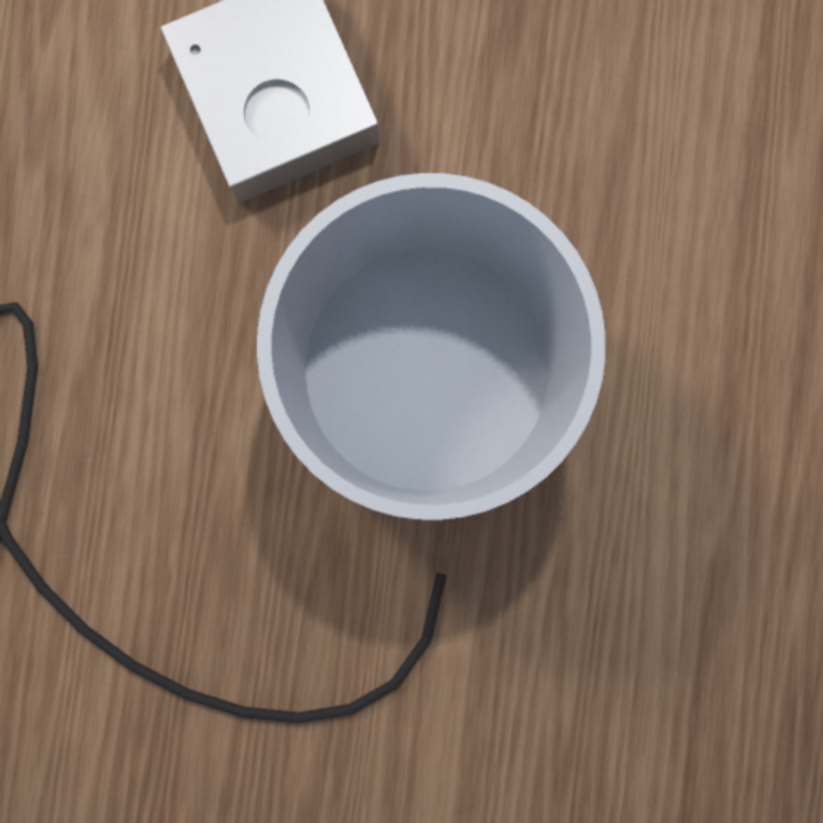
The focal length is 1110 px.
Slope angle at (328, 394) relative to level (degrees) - 0°
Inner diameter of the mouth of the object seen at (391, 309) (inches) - 3.8 inches
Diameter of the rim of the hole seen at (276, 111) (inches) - 0.9 inches
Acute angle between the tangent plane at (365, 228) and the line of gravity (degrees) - 3°
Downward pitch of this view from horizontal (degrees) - 86°
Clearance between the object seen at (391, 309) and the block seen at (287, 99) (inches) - 1.4 inches
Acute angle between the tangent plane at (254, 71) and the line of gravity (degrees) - 90°
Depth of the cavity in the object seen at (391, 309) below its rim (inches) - 2.9 inches
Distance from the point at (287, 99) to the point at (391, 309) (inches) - 3.3 inches
